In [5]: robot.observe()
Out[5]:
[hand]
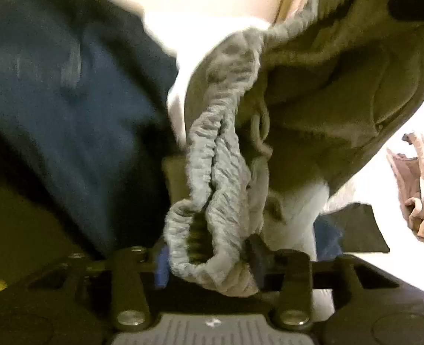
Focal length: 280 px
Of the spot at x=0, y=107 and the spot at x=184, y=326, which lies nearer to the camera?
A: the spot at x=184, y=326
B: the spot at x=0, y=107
A
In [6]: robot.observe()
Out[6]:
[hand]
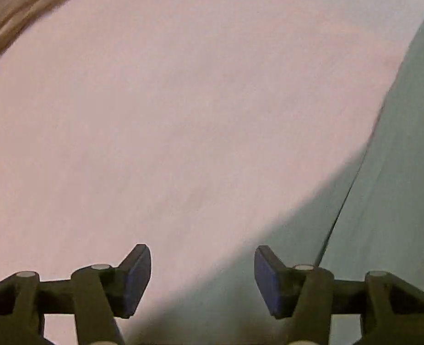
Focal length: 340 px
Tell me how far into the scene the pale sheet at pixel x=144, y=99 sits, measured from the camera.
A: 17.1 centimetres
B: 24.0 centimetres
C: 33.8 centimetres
C
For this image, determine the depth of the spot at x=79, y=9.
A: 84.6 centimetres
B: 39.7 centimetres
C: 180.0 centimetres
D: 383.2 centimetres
B
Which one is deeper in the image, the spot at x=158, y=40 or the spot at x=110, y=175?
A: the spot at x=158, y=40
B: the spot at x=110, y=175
A
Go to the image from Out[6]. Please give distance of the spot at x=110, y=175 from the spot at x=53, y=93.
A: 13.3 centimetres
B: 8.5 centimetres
A
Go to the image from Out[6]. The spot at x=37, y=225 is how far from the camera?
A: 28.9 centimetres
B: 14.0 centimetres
A
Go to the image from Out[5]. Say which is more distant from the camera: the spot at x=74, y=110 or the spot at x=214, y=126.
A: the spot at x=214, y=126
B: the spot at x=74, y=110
B
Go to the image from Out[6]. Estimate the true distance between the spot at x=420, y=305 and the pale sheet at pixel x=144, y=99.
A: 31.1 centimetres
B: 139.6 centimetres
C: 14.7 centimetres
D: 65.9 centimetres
A
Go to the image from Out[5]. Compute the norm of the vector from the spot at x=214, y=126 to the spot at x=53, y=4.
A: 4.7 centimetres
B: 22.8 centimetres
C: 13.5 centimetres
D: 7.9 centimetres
B
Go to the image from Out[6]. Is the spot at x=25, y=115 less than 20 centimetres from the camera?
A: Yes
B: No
B
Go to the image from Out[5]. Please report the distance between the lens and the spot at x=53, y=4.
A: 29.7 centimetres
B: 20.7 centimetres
B
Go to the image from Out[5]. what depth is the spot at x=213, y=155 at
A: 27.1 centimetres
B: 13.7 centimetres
B
